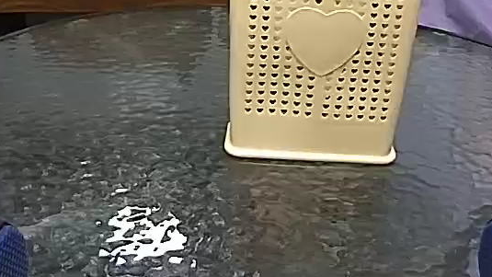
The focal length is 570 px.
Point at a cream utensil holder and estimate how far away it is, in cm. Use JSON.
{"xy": [319, 31], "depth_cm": 39.6}
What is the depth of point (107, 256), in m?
0.31
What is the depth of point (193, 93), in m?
0.55
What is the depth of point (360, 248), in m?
0.33
